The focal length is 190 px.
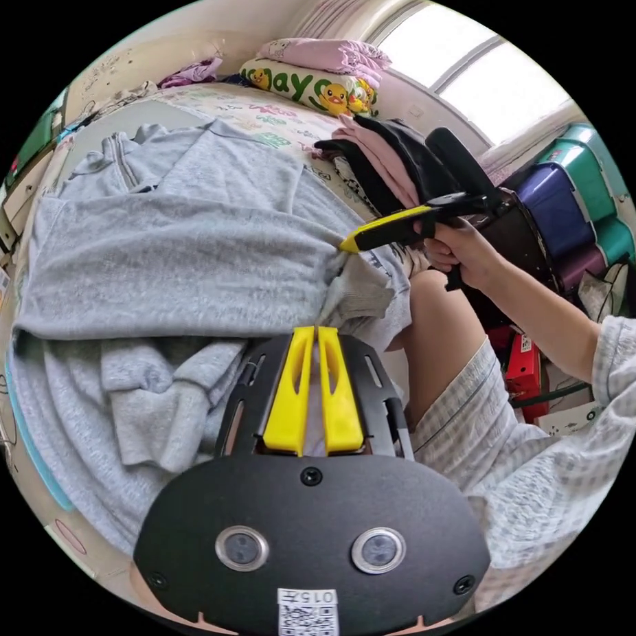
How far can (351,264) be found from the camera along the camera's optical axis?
28.1 cm

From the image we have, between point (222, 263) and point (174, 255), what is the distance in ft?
0.207

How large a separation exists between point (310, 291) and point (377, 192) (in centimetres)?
42.2

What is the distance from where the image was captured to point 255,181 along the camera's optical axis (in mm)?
304

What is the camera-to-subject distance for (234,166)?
0.301 metres

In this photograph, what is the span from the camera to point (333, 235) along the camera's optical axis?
304 mm

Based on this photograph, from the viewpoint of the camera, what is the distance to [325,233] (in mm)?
301

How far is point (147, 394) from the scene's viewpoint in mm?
126

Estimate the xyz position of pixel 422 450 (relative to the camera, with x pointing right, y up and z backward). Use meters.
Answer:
(0.205, -0.253, -0.290)

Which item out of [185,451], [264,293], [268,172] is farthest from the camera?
[268,172]

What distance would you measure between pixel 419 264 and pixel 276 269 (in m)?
0.428

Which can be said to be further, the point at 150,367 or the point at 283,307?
the point at 283,307

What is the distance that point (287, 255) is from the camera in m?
0.256

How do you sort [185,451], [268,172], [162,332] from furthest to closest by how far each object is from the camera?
[268,172] → [162,332] → [185,451]

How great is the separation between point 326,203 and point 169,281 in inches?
13.19

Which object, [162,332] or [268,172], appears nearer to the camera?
[162,332]

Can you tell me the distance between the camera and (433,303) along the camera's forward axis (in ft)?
1.256

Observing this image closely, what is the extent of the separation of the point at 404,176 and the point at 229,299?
1.749ft

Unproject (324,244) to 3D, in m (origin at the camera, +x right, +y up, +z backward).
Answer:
(0.010, 0.115, -0.289)

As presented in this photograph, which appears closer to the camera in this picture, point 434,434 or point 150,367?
point 150,367

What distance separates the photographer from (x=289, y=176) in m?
0.335

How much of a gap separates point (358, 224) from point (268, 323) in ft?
1.018

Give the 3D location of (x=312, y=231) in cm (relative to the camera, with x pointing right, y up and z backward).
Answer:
(-0.9, 13.7, -29.3)
